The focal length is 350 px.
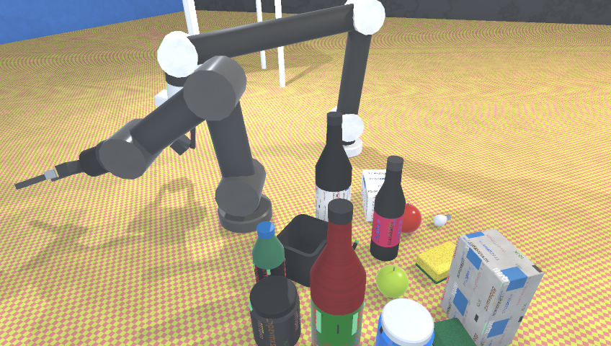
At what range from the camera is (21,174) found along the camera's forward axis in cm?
108.7

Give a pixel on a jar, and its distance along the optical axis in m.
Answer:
(275, 312), 0.520 m

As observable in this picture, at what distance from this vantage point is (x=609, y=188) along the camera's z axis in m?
0.949

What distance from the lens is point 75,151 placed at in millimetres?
1214

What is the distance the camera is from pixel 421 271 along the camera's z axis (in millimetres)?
714

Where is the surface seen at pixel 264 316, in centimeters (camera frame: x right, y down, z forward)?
(-6.1, 21.6, 52.4)

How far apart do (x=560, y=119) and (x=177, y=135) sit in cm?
140.6

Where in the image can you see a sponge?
(436, 262)

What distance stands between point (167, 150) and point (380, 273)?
0.869 meters

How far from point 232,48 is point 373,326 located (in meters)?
0.687

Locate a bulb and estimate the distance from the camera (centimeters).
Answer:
(441,219), 81.5 centimeters

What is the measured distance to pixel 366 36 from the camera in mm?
963

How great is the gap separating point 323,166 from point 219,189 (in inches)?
9.74

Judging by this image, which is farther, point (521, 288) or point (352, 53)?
point (352, 53)

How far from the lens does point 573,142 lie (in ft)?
3.885

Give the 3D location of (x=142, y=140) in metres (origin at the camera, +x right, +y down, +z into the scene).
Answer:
(-0.348, -0.070, 0.742)

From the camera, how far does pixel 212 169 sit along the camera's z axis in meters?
1.087

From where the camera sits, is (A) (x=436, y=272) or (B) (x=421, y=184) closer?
(A) (x=436, y=272)

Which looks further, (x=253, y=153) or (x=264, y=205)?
(x=253, y=153)

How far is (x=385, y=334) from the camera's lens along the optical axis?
49.5cm

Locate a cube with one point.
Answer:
[181, 145]
